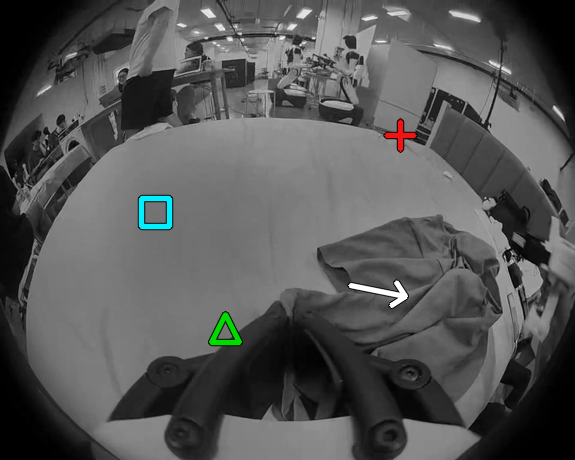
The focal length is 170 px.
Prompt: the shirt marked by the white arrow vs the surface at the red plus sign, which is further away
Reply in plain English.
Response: It would be the surface at the red plus sign.

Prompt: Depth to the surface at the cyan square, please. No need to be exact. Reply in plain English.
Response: Depth: 0.27m.

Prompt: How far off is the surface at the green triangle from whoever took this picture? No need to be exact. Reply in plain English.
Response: 0.17m from the camera.

